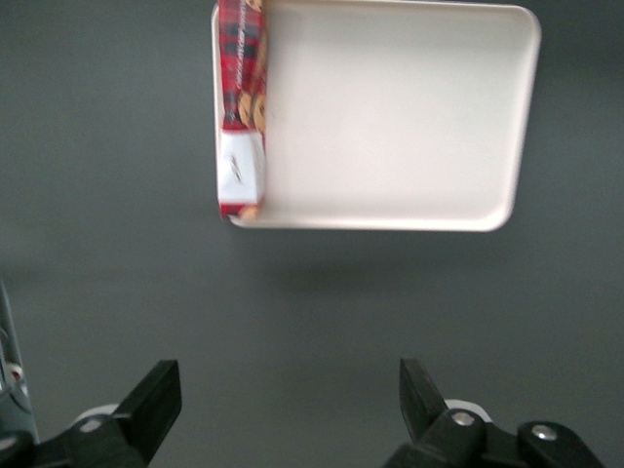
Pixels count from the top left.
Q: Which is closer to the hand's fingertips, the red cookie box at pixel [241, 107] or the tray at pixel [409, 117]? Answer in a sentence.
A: Measured against the red cookie box at pixel [241, 107] and the tray at pixel [409, 117], the gripper tips sit closer to the red cookie box.
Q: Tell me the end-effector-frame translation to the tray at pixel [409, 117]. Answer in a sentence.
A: It's 5.1 inches to the right, 5.9 inches up and 12.7 inches forward.
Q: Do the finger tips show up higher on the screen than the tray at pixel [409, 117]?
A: No.
